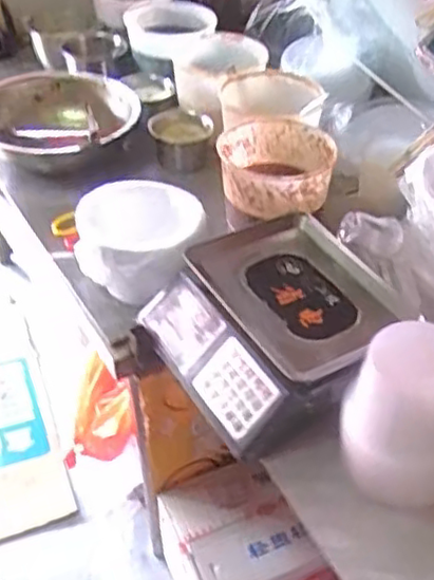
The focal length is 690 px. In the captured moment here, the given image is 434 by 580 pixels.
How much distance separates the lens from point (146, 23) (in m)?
1.720

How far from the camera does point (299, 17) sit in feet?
5.331

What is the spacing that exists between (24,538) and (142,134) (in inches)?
37.72

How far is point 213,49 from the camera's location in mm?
1519

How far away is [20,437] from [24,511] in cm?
20.6

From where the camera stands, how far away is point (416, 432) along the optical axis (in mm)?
742

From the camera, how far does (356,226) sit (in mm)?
1052

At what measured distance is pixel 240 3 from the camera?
1.871 m

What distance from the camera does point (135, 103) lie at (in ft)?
4.758

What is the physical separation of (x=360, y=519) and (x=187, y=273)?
17.50 inches

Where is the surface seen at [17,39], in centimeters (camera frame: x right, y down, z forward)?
(-46.3, -58.4, 173.2)

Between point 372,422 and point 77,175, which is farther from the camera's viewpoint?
point 77,175

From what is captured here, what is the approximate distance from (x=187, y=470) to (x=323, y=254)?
569 mm

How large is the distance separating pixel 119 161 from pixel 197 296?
481 mm

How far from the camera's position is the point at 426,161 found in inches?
43.93

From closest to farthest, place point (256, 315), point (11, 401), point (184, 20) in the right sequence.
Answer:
point (256, 315) → point (184, 20) → point (11, 401)

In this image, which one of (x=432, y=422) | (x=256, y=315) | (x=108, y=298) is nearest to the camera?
(x=432, y=422)

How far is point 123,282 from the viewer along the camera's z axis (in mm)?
1091

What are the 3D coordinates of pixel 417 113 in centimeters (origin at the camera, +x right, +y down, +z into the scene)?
(43.9, -38.4, 149.5)

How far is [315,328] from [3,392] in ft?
3.974

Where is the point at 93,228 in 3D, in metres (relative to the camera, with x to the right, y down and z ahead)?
(-0.183, -0.090, 1.070)

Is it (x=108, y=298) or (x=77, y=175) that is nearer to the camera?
(x=108, y=298)

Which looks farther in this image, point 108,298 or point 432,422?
point 108,298
